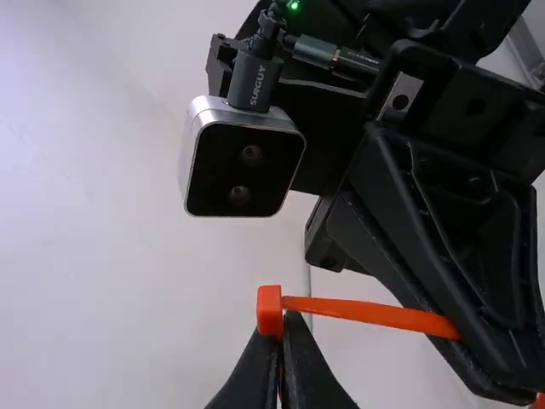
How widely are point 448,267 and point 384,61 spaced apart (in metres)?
0.081

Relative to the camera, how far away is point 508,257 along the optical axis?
101 millimetres

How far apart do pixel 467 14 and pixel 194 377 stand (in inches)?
21.00

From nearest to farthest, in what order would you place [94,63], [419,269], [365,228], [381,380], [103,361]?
1. [419,269]
2. [365,228]
3. [103,361]
4. [381,380]
5. [94,63]

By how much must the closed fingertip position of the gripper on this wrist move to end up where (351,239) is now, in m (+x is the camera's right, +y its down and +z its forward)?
(0.026, -0.023, 0.028)

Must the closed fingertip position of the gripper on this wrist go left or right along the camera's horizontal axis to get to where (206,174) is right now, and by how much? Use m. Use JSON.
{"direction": "left", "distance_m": 0.027}

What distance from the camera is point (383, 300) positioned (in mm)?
709

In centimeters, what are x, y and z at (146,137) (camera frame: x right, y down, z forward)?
(-31.5, -16.6, 78.5)

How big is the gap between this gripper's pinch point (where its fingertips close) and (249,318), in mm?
614

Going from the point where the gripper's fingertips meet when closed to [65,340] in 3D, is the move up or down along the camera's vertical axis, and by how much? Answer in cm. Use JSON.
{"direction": "down", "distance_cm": 12.6}

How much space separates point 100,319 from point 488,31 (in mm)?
510

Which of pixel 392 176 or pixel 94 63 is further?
pixel 94 63

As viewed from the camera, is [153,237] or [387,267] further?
[153,237]

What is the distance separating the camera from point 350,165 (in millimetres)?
127

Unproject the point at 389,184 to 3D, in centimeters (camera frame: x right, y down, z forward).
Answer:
(3.5, -0.7, 10.6)

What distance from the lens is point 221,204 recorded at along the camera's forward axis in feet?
0.435

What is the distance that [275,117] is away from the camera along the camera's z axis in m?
0.126

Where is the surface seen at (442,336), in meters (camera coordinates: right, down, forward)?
(0.041, 0.032, 0.083)

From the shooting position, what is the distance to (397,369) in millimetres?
568

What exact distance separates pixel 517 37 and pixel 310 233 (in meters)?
0.924

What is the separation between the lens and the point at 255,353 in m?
0.068

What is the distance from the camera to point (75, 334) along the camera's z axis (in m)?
0.410

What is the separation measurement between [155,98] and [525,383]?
99.4cm

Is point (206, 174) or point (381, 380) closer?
point (206, 174)

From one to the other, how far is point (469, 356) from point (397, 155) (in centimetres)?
6.3

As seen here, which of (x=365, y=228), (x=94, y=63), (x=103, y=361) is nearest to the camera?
(x=365, y=228)

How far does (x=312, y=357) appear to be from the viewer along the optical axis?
0.217ft
